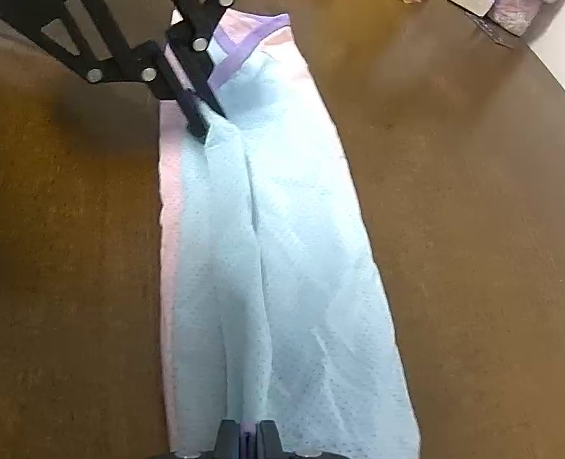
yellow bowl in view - no
est. distance the garment seen at [302, 278] to pixel [47, 415] - 133 millimeters
